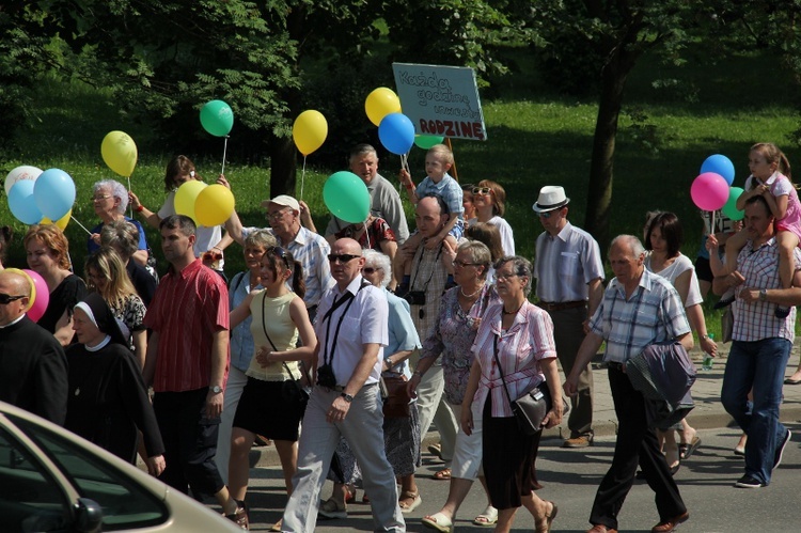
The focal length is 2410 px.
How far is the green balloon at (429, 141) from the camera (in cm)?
2468.0
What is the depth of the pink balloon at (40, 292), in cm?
1530.5
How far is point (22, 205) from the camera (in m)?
19.516
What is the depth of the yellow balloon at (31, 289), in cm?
1344.9
